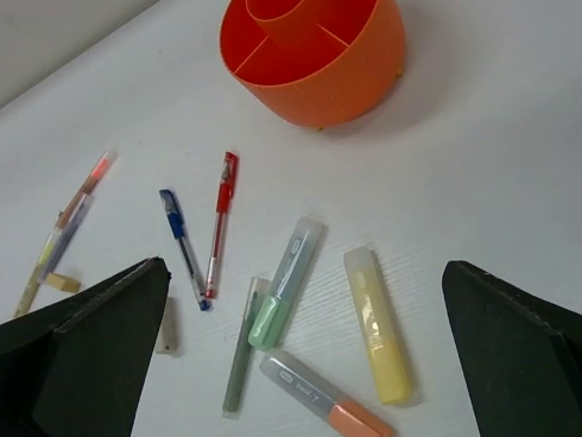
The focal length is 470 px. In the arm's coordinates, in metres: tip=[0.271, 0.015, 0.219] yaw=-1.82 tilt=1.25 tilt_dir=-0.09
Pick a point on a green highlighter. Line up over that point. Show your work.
Green highlighter: at (267, 328)
Where the gripper would land: (444, 332)
Offset right in the picture ≈ -0.139 m
Offset up in the picture ≈ 0.008 m
Picture right, in the arm's axes = (cos(yaw), sin(yaw)) = (cos(-1.82), sin(-1.82)) = (-0.247, -0.969)
Picture up, in the arm's axes = (-sin(yaw), cos(yaw)) = (0.969, -0.247)
Move = offset right * picture right + offset up * picture up = -0.139 * (-0.247, -0.969) + 0.008 * (0.969, -0.247) = (0.042, 0.133) m
Goal = tip + move = (0.271, 0.015) + (0.042, 0.133) = (0.313, 0.148) m
Distance to move = sqrt(0.042^2 + 0.133^2) = 0.139 m
Lined up before the move (within 0.02 m)? 0.139 >= 0.02, so no
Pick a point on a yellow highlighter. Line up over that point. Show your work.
Yellow highlighter: at (373, 312)
Where the gripper would land: (444, 332)
Offset right in the picture ≈ -0.048 m
Offset up in the picture ≈ 0.016 m
Picture right, in the arm's axes = (cos(yaw), sin(yaw)) = (cos(-1.82), sin(-1.82)) = (-0.247, -0.969)
Picture up, in the arm's axes = (-sin(yaw), cos(yaw)) = (0.969, -0.247)
Move = offset right * picture right + offset up * picture up = -0.048 * (-0.247, -0.969) + 0.016 * (0.969, -0.247) = (0.027, 0.043) m
Goal = tip + move = (0.271, 0.015) + (0.027, 0.043) = (0.298, 0.058) m
Distance to move = sqrt(0.027^2 + 0.043^2) = 0.051 m
Lined up before the move (within 0.02 m)? 0.051 >= 0.02, so no
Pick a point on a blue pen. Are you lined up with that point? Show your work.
Blue pen: at (168, 197)
Where the gripper would land: (444, 332)
Offset right in the picture ≈ -0.272 m
Offset up in the picture ≈ 0.149 m
Picture right, in the arm's axes = (cos(yaw), sin(yaw)) = (cos(-1.82), sin(-1.82)) = (-0.247, -0.969)
Picture up, in the arm's axes = (-sin(yaw), cos(yaw)) = (0.969, -0.247)
Move = offset right * picture right + offset up * picture up = -0.272 * (-0.247, -0.969) + 0.149 * (0.969, -0.247) = (0.212, 0.227) m
Goal = tip + move = (0.271, 0.015) + (0.212, 0.227) = (0.483, 0.242) m
Distance to move = sqrt(0.212^2 + 0.227^2) = 0.311 m
Lined up (within 0.02 m)? 0.311 >= 0.02, so no
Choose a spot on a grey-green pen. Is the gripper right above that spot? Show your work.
Grey-green pen: at (257, 290)
Where the gripper would land: (444, 332)
Offset right in the picture ≈ -0.159 m
Offset up in the picture ≈ 0.043 m
Picture right, in the arm's axes = (cos(yaw), sin(yaw)) = (cos(-1.82), sin(-1.82)) = (-0.247, -0.969)
Picture up, in the arm's axes = (-sin(yaw), cos(yaw)) = (0.969, -0.247)
Move = offset right * picture right + offset up * picture up = -0.159 * (-0.247, -0.969) + 0.043 * (0.969, -0.247) = (0.081, 0.143) m
Goal = tip + move = (0.271, 0.015) + (0.081, 0.143) = (0.352, 0.158) m
Distance to move = sqrt(0.081^2 + 0.143^2) = 0.164 m
Lined up (within 0.02 m)? 0.164 >= 0.02, so no
